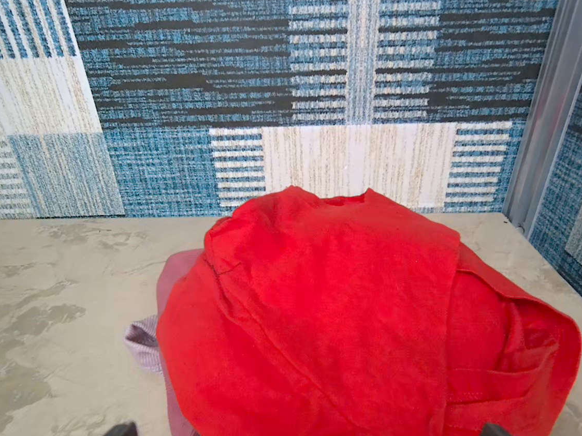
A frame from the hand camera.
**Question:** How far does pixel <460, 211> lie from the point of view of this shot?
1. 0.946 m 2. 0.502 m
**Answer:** 2

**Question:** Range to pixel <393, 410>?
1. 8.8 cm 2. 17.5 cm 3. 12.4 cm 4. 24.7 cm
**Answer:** 2

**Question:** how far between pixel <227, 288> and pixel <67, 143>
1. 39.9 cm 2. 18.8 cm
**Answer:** 1

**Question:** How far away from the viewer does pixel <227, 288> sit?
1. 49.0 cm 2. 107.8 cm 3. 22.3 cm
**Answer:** 3

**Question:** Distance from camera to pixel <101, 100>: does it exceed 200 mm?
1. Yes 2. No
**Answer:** 1

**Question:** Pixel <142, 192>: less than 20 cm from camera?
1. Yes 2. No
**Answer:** 2

